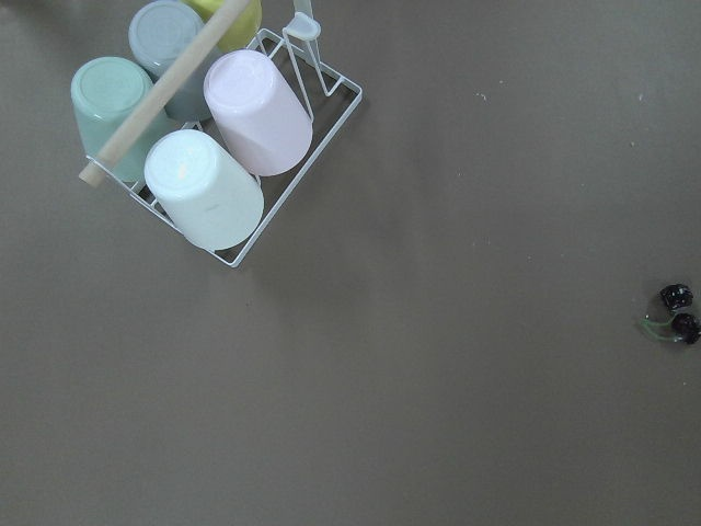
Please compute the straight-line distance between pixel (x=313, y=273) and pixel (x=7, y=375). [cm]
~31.0 cm.
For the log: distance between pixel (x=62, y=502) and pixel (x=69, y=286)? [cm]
~20.1 cm.
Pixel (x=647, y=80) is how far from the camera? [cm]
~53.5 cm.
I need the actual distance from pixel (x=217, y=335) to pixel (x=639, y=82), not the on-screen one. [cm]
~50.7 cm.
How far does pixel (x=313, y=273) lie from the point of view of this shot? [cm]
~50.2 cm.
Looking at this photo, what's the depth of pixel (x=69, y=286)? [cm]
~50.3 cm.
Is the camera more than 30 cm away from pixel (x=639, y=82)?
Yes.
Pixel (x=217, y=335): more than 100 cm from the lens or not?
No.
